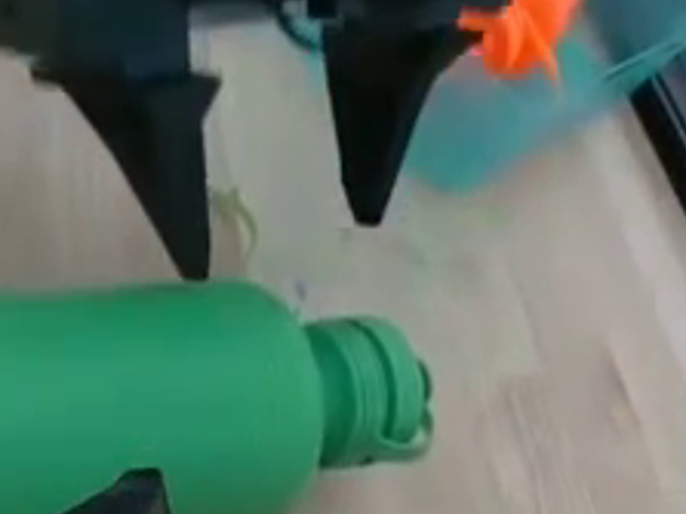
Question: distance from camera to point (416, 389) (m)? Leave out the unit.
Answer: 0.300

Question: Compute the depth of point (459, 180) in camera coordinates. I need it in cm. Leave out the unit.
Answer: 47.1

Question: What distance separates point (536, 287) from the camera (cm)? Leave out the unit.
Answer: 46.2

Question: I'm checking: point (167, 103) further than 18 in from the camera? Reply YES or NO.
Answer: NO

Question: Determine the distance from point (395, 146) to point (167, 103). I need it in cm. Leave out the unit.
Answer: 10.1

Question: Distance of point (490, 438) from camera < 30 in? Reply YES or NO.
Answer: YES

